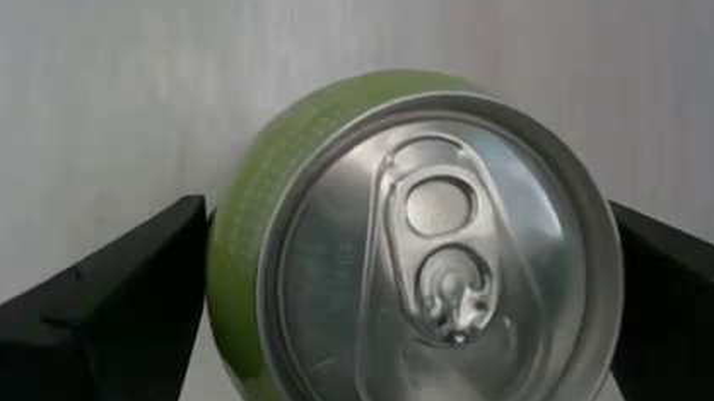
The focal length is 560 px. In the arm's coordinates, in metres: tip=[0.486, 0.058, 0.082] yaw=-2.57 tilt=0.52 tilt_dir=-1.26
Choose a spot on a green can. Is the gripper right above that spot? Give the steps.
Green can: at (409, 260)
Where the gripper would land: (392, 232)
Offset right in the image ≈ -0.004 m
Offset up in the image ≈ -0.004 m
Image right, in the arm's axes = (cos(yaw), sin(yaw)) = (cos(-2.57), sin(-2.57)) = (-0.841, -0.541)
Image up, in the arm's axes = (-sin(yaw), cos(yaw)) = (0.541, -0.841)
Move = offset right · image right + offset up · image up = -0.004 · (-0.841, -0.541) + (-0.004) · (0.541, -0.841) = (0.001, 0.006) m
Target = tip + move = (0.486, 0.058) + (0.001, 0.006) = (0.487, 0.064) m
Length of the move = √(0.001² + 0.006²) = 0.006 m
Lined up (within 0.02 m)? 0.006 < 0.02, so yes
